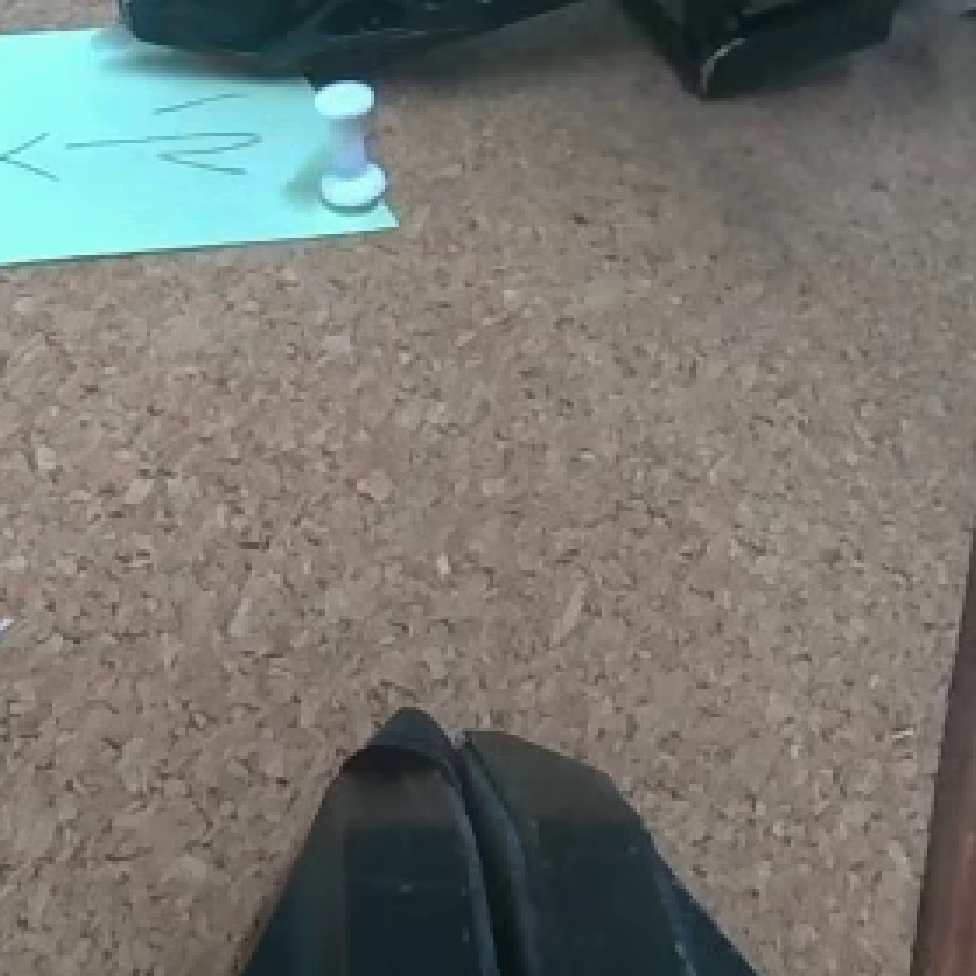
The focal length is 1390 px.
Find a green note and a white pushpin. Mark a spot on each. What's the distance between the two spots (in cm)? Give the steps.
Green note: pixel (75, 141), depth ≈ 16.3 cm
White pushpin: pixel (355, 183), depth ≈ 15.9 cm
Offset in the image plane ≈ 3.4 cm
Depth offset = 16.3 - 15.9 = 0.4 cm
Total distance = √(offset in the image plane² + depth offset²) = √(3.4² + 0.4²) = 3.4 cm
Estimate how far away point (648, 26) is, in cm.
19.8
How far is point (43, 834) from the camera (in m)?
0.101
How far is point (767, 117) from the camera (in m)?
0.188
